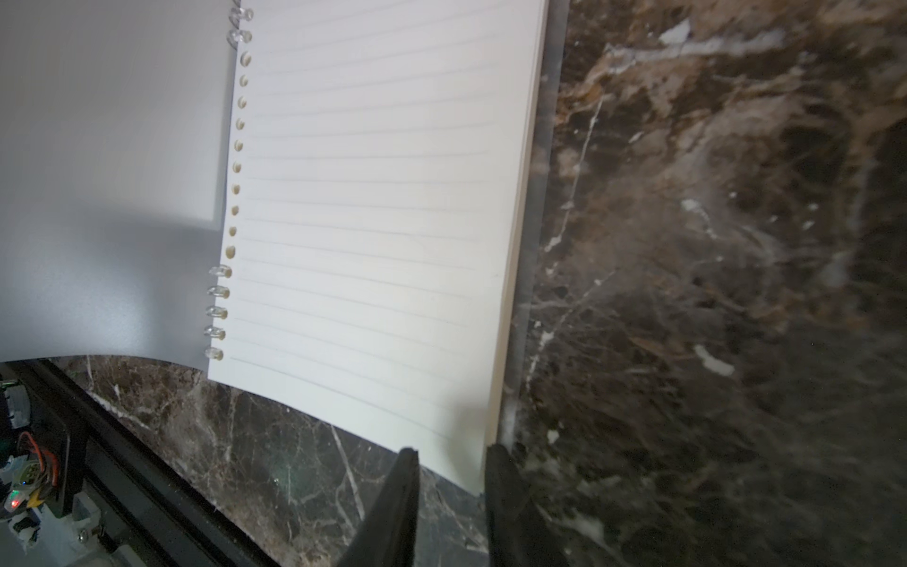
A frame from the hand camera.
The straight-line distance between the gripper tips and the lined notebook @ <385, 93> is 13 cm.
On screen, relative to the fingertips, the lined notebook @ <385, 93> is higher.
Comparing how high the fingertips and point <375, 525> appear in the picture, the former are higher.
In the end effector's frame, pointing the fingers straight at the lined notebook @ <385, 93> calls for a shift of 3 cm to the left and 9 cm up.
